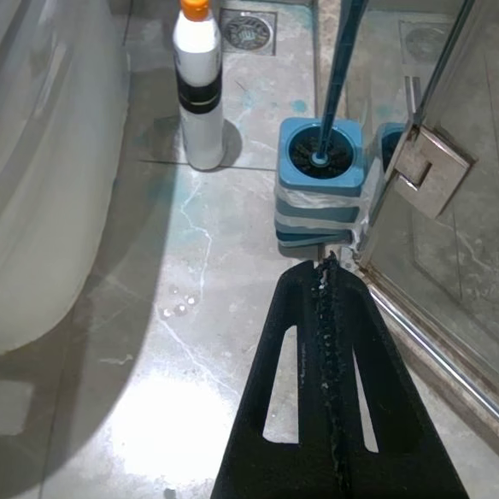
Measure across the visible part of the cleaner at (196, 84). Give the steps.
Physical size ≈ 5.6 cm
Endpoints: (177, 86), (222, 83)
Size in pixels = √((222 - 177)² + (86 - 83)²) = 45 px
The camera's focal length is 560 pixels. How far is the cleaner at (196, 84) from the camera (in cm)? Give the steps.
Depth = focal length · physical size / size in pixels = 560 · 5.6 / 45 = 69.7 cm
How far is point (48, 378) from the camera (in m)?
0.70
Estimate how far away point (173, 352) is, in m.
0.73
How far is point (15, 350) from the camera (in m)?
0.71
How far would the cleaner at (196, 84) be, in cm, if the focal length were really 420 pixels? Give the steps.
Depth = focal length · physical size / size in pixels = 420 · 5.6 / 45 = 52.3 cm
